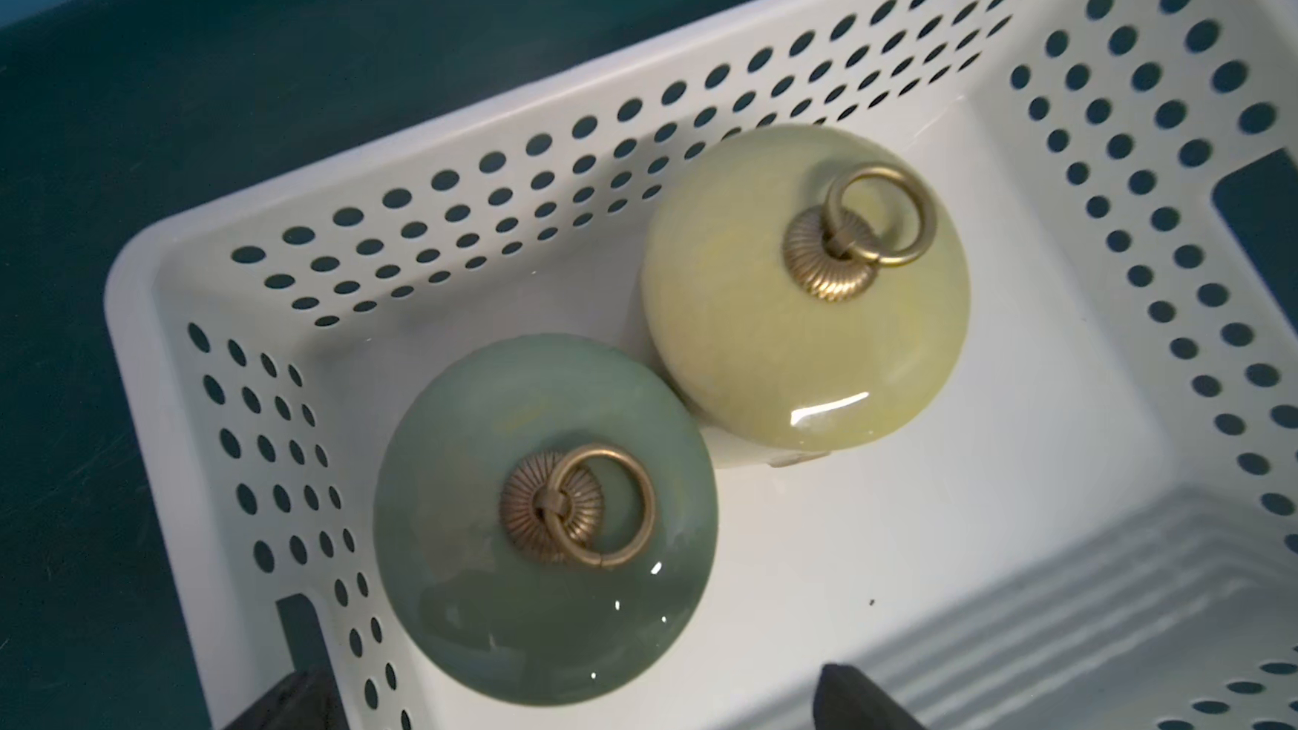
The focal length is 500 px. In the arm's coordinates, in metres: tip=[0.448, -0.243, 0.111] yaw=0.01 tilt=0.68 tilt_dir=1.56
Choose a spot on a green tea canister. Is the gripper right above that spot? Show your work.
Green tea canister: pixel (545, 525)
Spot straight below the gripper: (578, 660)
Offset right in the image ≈ -0.007 m
Offset up in the image ≈ 0.025 m
Image right, in the arm's axes = (cos(yaw), sin(yaw)) = (cos(0.01), sin(0.01)) = (1.000, 0.010)
Image up, in the arm's axes = (-sin(yaw), cos(yaw)) = (-0.010, 1.000)
Move = offset right * image right + offset up * image up = -0.007 * (1.000, 0.010) + 0.025 * (-0.010, 1.000) = (-0.007, 0.025) m
Target = tip + move = (0.448, -0.243) + (-0.007, 0.025) = (0.441, -0.218) m
Distance to move = sqrt((-0.007)^2 + 0.025^2) = 0.026 m
Lined up (within 0.02 m)? 0.026 >= 0.02, so no
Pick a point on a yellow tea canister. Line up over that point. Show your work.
Yellow tea canister: pixel (801, 289)
Spot straight below the gripper: (578, 660)
Offset right in the image ≈ 0.050 m
Offset up in the image ≈ 0.073 m
Image right, in the arm's axes = (cos(yaw), sin(yaw)) = (cos(0.01), sin(0.01)) = (1.000, 0.010)
Image up, in the arm's axes = (-sin(yaw), cos(yaw)) = (-0.010, 1.000)
Move = offset right * image right + offset up * image up = 0.050 * (1.000, 0.010) + 0.073 * (-0.010, 1.000) = (0.049, 0.073) m
Target = tip + move = (0.448, -0.243) + (0.049, 0.073) = (0.497, -0.170) m
Distance to move = sqrt(0.049^2 + 0.073^2) = 0.088 m
Already lined up (within 0.02 m)? 0.088 >= 0.02, so no
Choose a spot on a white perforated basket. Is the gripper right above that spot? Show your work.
White perforated basket: pixel (130, 279)
Spot straight below the gripper: (578, 660)
Offset right in the image ≈ -0.109 m
Offset up in the image ≈ 0.081 m
Image right, in the arm's axes = (cos(yaw), sin(yaw)) = (cos(0.01), sin(0.01)) = (1.000, 0.010)
Image up, in the arm's axes = (-sin(yaw), cos(yaw)) = (-0.010, 1.000)
Move = offset right * image right + offset up * image up = -0.109 * (1.000, 0.010) + 0.081 * (-0.010, 1.000) = (-0.110, 0.080) m
Target = tip + move = (0.448, -0.243) + (-0.110, 0.080) = (0.338, -0.163) m
Distance to move = sqrt((-0.110)^2 + 0.080^2) = 0.136 m
Lined up (within 0.02 m)? 0.136 >= 0.02, so no
